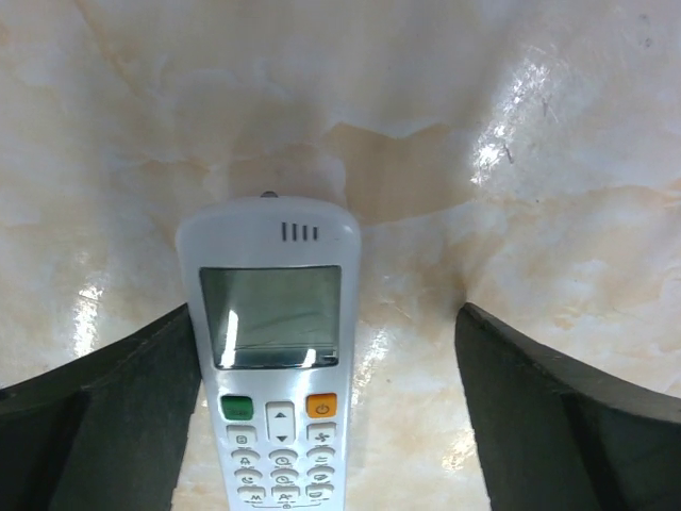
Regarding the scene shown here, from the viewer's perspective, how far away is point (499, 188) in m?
0.13

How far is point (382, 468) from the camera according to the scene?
200 millimetres

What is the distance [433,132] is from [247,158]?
0.161 ft

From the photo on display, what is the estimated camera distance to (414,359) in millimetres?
163

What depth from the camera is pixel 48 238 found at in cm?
13.5

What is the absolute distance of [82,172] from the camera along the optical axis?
4.86 inches

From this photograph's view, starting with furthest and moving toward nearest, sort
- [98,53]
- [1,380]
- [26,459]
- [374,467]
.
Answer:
[374,467] → [1,380] → [98,53] → [26,459]

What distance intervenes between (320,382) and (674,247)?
0.370 feet

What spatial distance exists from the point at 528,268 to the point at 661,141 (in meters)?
0.05

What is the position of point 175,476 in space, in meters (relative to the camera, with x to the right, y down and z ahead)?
(-0.044, 0.058, 0.120)

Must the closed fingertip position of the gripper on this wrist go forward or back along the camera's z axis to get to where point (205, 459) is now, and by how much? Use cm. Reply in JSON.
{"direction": "forward", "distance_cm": 4.7}

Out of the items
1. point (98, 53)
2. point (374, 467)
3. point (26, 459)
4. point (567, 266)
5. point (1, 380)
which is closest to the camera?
point (26, 459)

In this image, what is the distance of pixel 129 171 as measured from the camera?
4.87 inches

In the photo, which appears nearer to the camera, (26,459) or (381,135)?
(26,459)

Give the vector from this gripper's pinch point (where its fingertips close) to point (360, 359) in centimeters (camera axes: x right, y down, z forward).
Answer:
(1.1, 1.7, 1.4)

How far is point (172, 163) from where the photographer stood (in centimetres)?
12.2

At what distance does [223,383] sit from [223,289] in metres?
0.03

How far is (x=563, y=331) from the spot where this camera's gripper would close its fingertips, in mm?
80

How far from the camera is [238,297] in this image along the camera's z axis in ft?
0.40

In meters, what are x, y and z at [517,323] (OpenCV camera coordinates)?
(0.059, 0.022, 0.154)

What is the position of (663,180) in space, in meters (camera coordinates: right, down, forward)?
(0.088, -0.020, 0.126)

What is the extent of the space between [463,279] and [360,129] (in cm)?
5.8

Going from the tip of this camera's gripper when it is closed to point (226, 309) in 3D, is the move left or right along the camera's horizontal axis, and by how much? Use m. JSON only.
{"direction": "left", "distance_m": 0.026}

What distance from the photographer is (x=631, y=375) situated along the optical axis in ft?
0.55

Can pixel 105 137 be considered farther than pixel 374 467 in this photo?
No

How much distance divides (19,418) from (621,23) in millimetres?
138

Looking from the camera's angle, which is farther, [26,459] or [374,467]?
[374,467]
